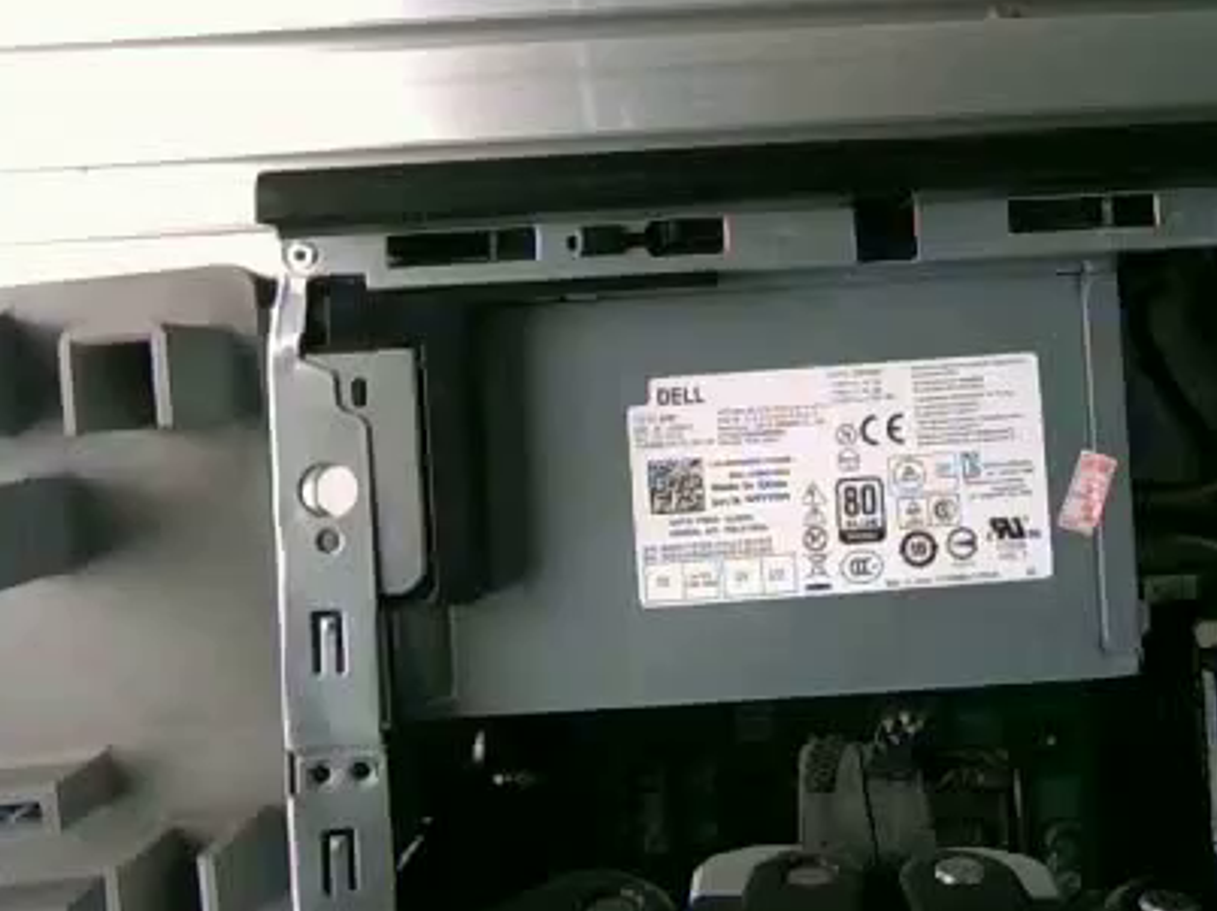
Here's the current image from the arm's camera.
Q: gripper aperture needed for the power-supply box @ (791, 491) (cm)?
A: about 7.8 centimetres
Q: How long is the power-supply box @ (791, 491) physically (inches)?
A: about 4.9 inches
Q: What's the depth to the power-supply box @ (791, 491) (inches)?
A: about 8.8 inches
